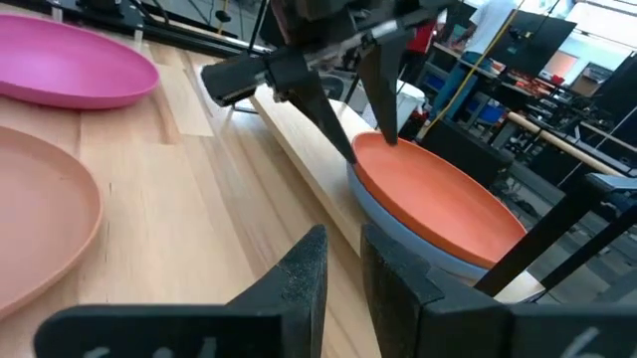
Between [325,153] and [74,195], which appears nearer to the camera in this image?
[74,195]

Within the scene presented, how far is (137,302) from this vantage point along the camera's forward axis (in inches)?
7.74

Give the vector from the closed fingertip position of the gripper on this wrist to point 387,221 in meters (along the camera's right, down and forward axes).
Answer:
(0.046, 0.013, 0.145)

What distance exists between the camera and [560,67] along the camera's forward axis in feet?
9.22

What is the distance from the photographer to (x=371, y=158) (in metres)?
0.35

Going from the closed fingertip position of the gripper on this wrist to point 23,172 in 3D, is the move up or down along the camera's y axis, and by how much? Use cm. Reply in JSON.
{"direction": "up", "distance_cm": 2.5}

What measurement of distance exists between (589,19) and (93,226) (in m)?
3.98

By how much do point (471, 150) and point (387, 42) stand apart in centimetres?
203.1

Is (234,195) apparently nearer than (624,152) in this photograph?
Yes

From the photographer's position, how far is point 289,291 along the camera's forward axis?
0.06m

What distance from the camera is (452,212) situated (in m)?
0.34

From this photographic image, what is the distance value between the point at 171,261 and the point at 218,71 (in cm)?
13.6

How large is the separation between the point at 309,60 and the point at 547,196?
9.095 ft

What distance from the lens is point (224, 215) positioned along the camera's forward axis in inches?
11.40

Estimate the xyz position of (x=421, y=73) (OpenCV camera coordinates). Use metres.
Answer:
(1.276, -1.309, 3.904)

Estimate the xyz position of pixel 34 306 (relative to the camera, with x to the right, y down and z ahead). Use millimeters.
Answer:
(-152, 68, 173)

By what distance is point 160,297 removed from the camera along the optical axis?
0.20 m

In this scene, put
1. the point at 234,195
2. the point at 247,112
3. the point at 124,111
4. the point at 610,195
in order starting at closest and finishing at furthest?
the point at 610,195 → the point at 234,195 → the point at 124,111 → the point at 247,112

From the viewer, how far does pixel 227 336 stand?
3.5 cm

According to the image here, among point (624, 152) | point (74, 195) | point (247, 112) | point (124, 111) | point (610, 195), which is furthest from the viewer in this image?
point (624, 152)

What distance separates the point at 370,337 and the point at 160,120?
31.6 centimetres

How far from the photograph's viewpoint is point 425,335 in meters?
0.06

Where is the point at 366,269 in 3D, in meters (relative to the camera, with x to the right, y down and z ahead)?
(0.015, 0.026, 0.093)

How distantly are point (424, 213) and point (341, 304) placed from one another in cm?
12.1

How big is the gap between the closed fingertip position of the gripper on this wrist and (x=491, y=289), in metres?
0.15

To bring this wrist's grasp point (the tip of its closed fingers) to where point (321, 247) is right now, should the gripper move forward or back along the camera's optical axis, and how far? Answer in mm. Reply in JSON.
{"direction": "back", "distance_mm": 22}

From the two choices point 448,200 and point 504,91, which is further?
point 504,91
